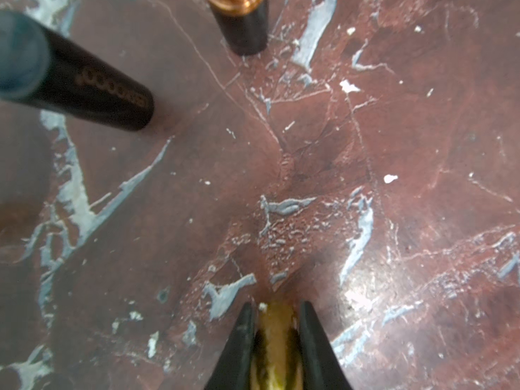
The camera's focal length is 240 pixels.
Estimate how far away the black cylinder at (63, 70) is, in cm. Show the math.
Physical span ~ 1.8 cm
Edges: (42, 108), (78, 46)
Span in the image = sqrt((78 - 42)**2 + (108 - 46)**2) = 72 px
Distance = focal length * physical span / span in the image = 240 * 1.8 / 72 = 6.0 cm
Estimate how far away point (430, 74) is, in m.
0.101
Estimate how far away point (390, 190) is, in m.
0.102
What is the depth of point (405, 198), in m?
0.102
